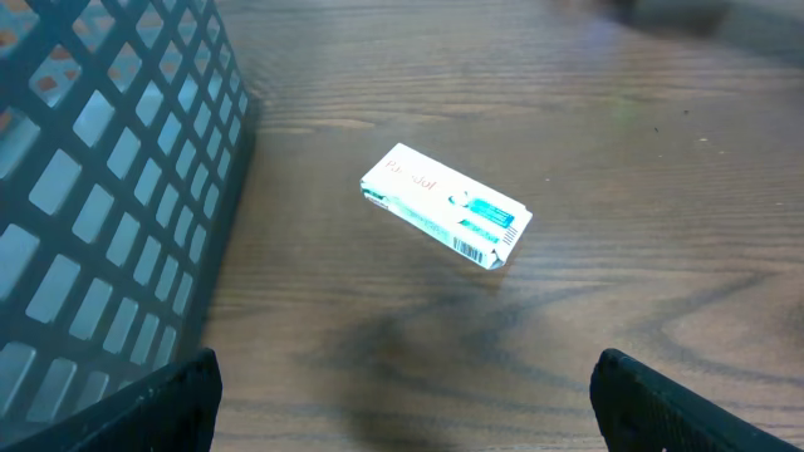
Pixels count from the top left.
Edge to edge, the white carton at (446, 207) spans 5.5 centimetres.
distance from the grey basket at (99, 187) to the white carton at (446, 207) is roughly 21.1 centimetres
Between the grey basket at (99, 187) and the white carton at (446, 207), the one more in the foreground is the grey basket.
